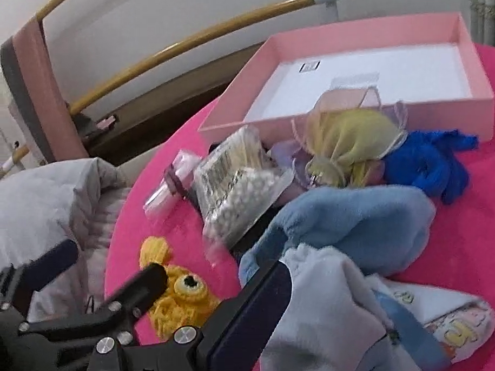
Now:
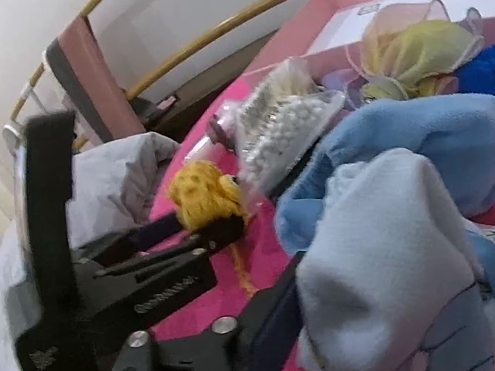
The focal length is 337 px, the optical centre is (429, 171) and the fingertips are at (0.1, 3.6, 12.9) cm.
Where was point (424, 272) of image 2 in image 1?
[351, 333]
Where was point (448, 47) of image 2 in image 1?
[377, 139]
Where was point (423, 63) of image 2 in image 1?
[357, 150]
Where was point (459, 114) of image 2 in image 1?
[383, 206]
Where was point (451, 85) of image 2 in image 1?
[379, 168]
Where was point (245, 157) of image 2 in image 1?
[208, 216]
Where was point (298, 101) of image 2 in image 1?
[254, 174]
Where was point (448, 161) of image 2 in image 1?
[373, 237]
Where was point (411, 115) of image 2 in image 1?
[348, 206]
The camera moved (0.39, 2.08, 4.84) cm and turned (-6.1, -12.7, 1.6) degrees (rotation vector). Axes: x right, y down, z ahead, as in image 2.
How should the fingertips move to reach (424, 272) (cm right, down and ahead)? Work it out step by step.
Match in image 1: (351, 333)
Lens distortion: too large to triangulate
Estimated depth ≈ 8.9 cm
Right of the camera = (x − centre x) × depth / focal length = (424 − 429) × 8.9 / 337 = -0.1 cm
Down from the camera = (y − centre y) × depth / focal length = (272 − 171) × 8.9 / 337 = 2.7 cm
From the fingertips = (right, down, depth) − fingertips = (-0.1, 2.7, 8.9) − (0.1, 3.6, 12.9) = (-0.2, -0.9, -4.0) cm
Between the fingers? no
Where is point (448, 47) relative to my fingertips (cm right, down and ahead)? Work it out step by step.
Match in image 1: (377, 139)
Lens distortion: too large to triangulate
Estimated depth ≈ 16.7 cm
Right of the camera ≈ 1.0 cm
Down from the camera ≈ -6.4 cm
From the fingertips = (right, down, depth) − fingertips = (1.0, -6.4, 16.7) − (0.1, 3.6, 12.9) = (0.9, -10.0, 3.8) cm
Between the fingers? no
